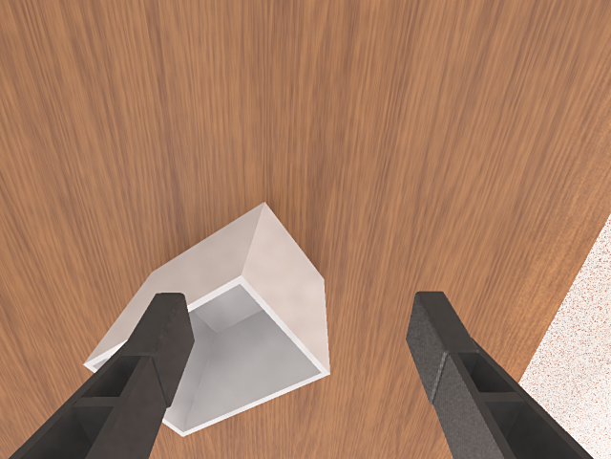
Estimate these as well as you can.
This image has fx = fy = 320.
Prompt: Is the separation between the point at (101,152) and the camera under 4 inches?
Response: no

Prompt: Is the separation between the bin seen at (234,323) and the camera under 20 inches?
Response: yes

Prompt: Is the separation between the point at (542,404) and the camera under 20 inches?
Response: no

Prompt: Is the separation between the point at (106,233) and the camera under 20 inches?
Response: yes

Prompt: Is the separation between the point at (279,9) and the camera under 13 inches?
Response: yes

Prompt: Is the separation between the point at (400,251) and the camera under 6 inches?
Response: no

